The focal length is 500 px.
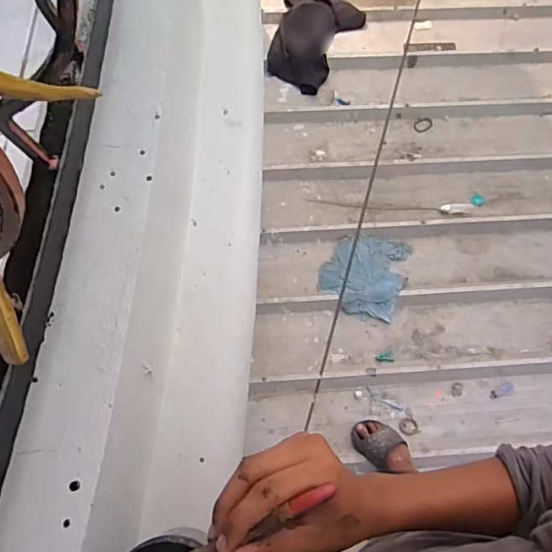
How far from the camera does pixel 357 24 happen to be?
2035 mm

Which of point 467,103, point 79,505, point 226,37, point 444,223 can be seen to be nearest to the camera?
point 79,505

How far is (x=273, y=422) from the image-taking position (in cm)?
145.5

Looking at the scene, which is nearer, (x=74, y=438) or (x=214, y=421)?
(x=74, y=438)

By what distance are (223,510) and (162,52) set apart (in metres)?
0.479

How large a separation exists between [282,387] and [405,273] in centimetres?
55.2

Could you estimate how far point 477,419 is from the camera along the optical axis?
146.0 cm

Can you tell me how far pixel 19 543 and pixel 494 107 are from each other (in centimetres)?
201.7

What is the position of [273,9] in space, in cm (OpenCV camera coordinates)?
(-0.6, -108.8, 212.4)

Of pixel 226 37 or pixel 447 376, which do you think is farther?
pixel 447 376

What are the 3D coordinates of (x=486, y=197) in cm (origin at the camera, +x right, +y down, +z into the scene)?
(72.5, -26.6, 168.3)

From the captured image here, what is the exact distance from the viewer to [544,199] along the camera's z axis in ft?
5.446

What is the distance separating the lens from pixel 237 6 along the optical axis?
77.1 centimetres

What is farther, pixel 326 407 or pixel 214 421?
pixel 326 407

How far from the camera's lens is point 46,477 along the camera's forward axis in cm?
40.1

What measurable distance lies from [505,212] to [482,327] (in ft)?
1.348

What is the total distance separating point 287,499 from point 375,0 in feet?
7.696

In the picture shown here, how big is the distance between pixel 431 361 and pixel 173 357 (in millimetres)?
1147

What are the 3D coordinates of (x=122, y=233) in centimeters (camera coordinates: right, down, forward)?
(-14.4, -3.9, 48.4)

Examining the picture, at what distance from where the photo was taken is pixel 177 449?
1.659ft

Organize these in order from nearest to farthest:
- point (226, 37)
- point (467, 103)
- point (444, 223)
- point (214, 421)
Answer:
point (214, 421), point (226, 37), point (444, 223), point (467, 103)

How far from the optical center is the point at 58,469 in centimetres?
40.3

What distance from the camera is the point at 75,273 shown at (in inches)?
18.50
